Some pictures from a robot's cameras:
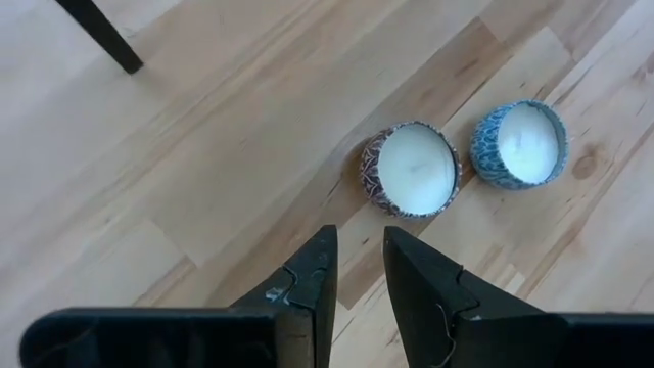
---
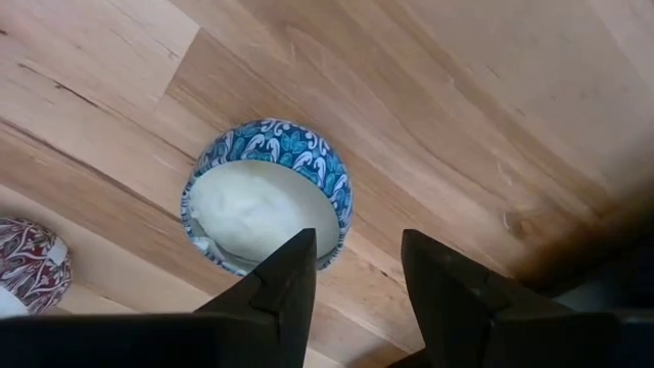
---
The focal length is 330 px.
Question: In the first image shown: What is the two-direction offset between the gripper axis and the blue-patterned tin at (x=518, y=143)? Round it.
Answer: Right by 12 centimetres / up by 1 centimetre

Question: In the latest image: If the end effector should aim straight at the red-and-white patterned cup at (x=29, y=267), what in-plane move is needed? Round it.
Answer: Left by 17 centimetres / down by 4 centimetres

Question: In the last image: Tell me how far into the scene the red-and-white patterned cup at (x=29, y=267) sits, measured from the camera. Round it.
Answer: 17 centimetres

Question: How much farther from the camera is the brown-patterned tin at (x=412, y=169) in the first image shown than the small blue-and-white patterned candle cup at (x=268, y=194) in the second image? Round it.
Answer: 8 centimetres

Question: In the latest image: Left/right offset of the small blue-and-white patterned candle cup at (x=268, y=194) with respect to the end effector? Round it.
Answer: Left by 3 centimetres

